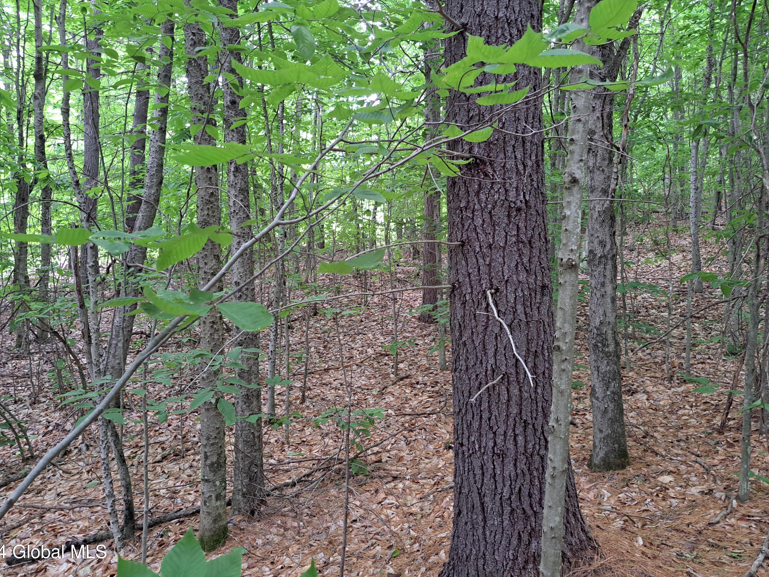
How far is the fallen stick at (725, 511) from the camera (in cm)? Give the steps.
Edges: (735, 495), (709, 525)
Actual size ≈ 28.9 cm
Apparent size = √((735 - 709)² + (525 - 495)²) = 40 px
Focal length ≈ 440 px
Distance from the camera = focal length · actual size / apparent size = 440 · 28.9 / 40 = 317.9 cm
